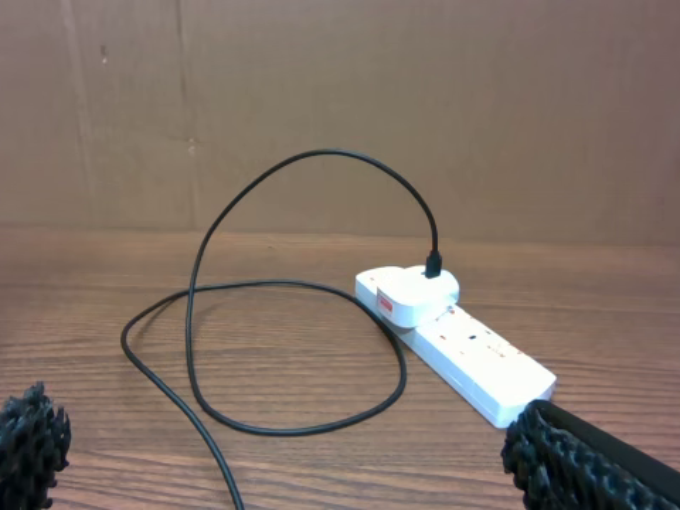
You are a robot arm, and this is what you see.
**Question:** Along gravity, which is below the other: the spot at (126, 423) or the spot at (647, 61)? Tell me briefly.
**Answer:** It's the spot at (126, 423).

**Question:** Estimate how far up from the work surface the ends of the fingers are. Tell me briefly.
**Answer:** The tips are 18.7cm up.

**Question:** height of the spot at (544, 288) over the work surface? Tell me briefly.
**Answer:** Its height is 0.0cm.

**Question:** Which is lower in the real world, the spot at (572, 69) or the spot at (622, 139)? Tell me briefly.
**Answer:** It's the spot at (622, 139).

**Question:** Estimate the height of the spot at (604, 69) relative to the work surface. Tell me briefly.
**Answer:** Its height is 21.7cm.

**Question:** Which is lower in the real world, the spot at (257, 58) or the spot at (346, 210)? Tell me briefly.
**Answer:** The spot at (346, 210) is lower.

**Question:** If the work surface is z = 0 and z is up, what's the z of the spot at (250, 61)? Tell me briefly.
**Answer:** It's 22.0cm up.

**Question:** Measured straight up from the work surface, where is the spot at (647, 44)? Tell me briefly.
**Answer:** It's 24.3cm up.

